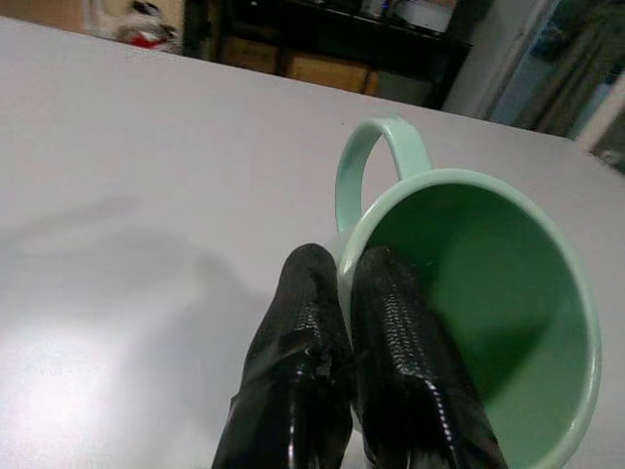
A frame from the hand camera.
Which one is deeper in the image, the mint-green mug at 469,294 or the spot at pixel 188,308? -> the spot at pixel 188,308
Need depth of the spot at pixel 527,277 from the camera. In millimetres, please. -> about 117 mm
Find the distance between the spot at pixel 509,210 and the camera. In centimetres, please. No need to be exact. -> about 11 cm
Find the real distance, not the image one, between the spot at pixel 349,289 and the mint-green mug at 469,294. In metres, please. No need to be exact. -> about 0.07 m
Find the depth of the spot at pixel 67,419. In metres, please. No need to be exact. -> about 0.19 m
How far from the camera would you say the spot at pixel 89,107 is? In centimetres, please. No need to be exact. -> about 41 cm
